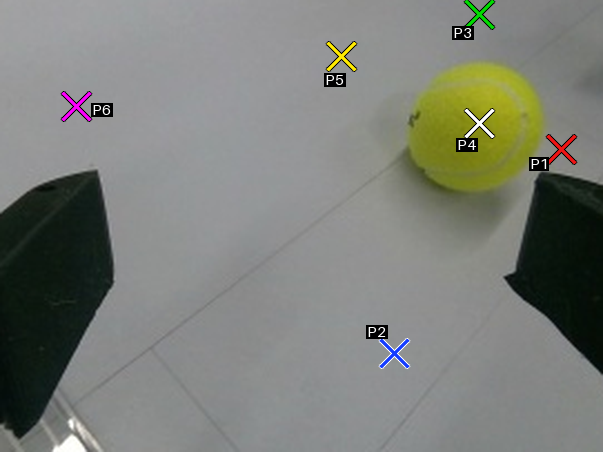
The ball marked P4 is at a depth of 23 centimeters.
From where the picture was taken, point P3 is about 40 centimeters away.
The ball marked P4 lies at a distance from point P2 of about 11 centimeters.
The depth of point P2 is 21 centimeters.
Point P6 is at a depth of 26 centimeters.
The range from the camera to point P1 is 32 centimeters.
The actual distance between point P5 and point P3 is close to 15 centimeters.
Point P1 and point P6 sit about 30 centimeters from each other.
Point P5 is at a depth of 33 centimeters.
